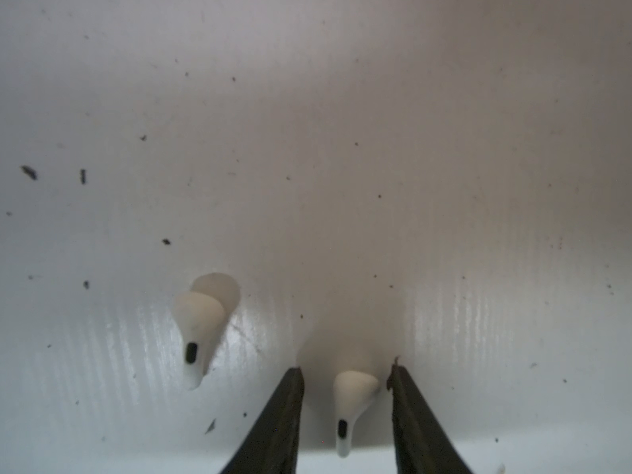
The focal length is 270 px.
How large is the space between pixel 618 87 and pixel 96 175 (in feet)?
0.575

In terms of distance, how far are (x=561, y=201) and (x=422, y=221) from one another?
2.00 inches

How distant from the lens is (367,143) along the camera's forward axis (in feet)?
0.285

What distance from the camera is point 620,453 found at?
0.098 meters

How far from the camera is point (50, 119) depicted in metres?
0.091

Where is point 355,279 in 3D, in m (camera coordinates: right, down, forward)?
(0.015, 0.014, 0.095)

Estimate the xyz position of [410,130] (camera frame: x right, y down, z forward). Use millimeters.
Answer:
(32, -33, 86)

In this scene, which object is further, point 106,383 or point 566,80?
point 106,383

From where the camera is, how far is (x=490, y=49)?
80 mm

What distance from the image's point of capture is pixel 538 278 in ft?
0.296

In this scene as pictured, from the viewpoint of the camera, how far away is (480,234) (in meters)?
0.089

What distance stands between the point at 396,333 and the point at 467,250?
0.039 m

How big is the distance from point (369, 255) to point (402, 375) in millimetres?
42

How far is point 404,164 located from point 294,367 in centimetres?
7.8

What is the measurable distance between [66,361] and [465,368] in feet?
0.465

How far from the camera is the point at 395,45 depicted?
0.270 feet

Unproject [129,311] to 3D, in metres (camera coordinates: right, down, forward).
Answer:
(-0.062, 0.023, 0.099)

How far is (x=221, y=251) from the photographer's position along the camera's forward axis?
0.095 m

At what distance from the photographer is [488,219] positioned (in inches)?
3.48
